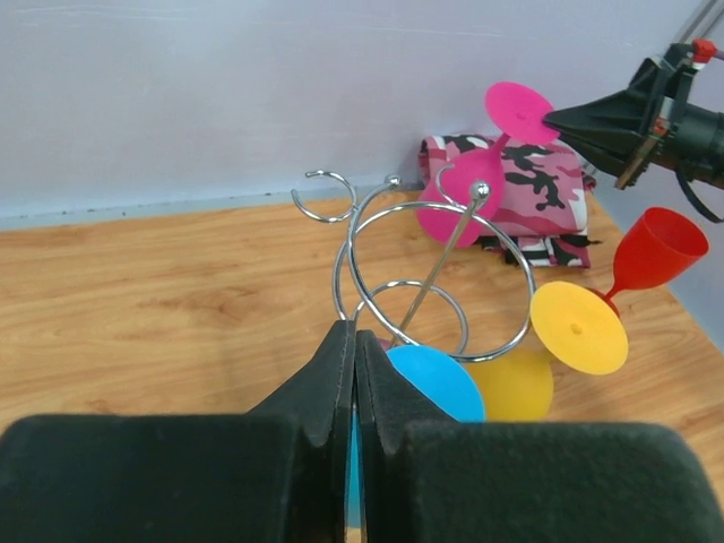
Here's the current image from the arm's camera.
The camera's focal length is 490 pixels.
What is the range offset of the spot at (540, 235) behind the spot at (8, 180), in metres? Just the number.
0.178
Quick one: the pink camouflage cloth at (546, 195) nearer the lens than the spot at (622, 402)? True or false?
False.
Which one's further back, the spot at (118, 190) or the spot at (136, 493)?
spot at (118, 190)
what depth is the spot at (617, 278) at
Use metres. Just the number.
0.640
